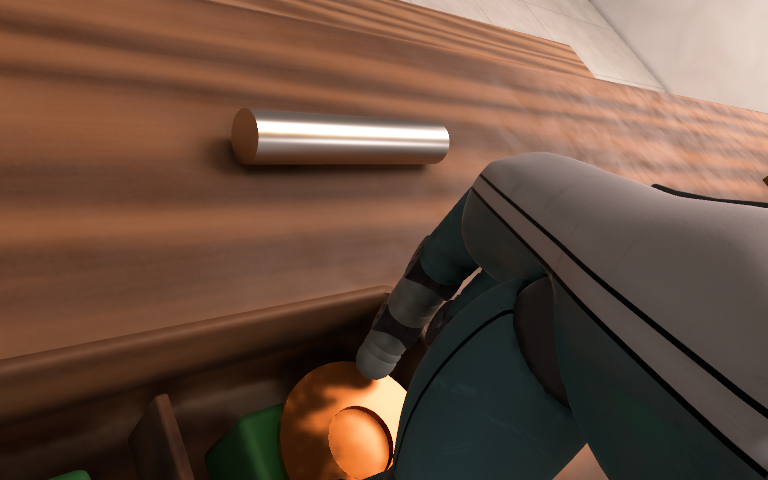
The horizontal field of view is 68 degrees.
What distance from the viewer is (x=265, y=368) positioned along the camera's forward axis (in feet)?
0.73

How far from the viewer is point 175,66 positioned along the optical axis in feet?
1.02

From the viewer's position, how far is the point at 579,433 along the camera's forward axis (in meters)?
0.09

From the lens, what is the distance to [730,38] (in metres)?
3.73

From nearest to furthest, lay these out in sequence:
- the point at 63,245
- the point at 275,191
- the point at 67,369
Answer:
the point at 67,369, the point at 63,245, the point at 275,191

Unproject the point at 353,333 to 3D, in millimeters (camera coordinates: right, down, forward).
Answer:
(-13, 39, 238)

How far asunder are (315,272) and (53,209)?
0.375 feet

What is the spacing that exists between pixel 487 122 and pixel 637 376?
42.7 cm

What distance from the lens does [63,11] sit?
0.29 metres

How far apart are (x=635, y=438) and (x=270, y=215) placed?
0.778ft

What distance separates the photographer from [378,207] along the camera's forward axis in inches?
13.05

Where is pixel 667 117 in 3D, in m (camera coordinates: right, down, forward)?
(0.384, -0.166, 0.767)

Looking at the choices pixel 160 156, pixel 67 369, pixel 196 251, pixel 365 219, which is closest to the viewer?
pixel 67 369

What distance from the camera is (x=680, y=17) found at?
393.9 cm

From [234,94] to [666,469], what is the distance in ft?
1.00

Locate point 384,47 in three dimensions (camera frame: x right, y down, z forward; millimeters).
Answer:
(0, -153, 452)

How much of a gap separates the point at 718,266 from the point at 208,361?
162 millimetres

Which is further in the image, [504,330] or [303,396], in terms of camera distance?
[303,396]

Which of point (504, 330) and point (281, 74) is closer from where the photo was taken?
point (504, 330)

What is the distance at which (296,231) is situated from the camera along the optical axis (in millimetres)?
286

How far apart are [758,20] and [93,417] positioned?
14.657 ft

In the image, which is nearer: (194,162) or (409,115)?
(194,162)

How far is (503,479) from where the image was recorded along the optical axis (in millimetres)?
91
